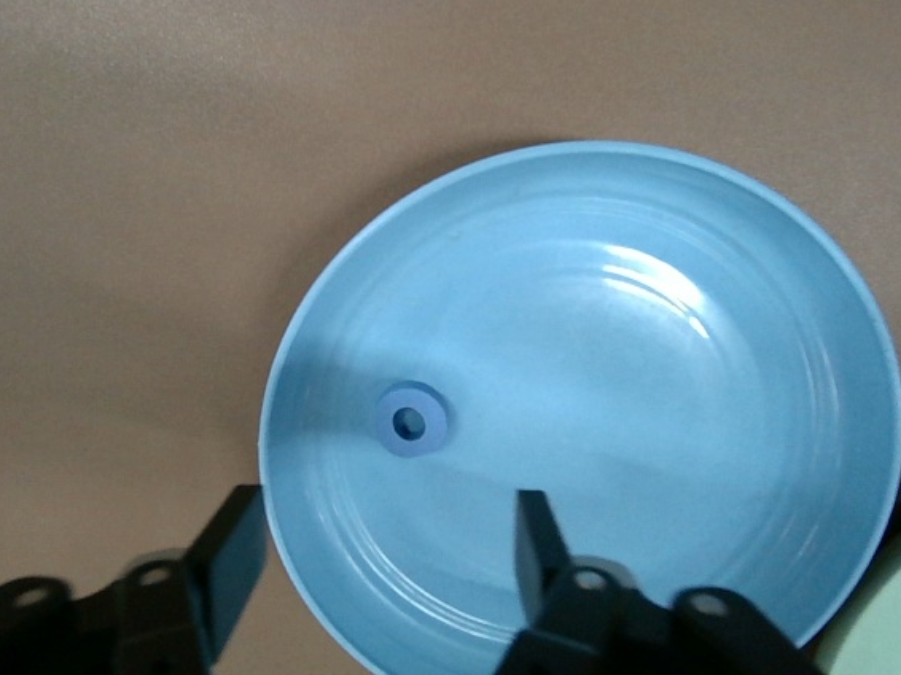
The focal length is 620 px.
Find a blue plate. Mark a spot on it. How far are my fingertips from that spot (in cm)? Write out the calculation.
Where the fingertips would meet: pixel (389, 533), depth ≈ 16.4 cm
Blue plate: pixel (680, 374), depth ≈ 20.3 cm
Ahead = object depth - fingertip depth = 20.3 - 16.4 = 3.9 cm
Right of the fingertips ≈ 9.4 cm
Down from the fingertips ≈ -3.7 cm
Total distance = sqrt(ahead^2 + right^2 + down^2) = sqrt(3.9^2 + 9.4^2 + (-3.7)^2) = 10.8 cm
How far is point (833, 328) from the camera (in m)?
0.184
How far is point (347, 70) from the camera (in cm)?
19.1
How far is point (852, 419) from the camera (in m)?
0.190
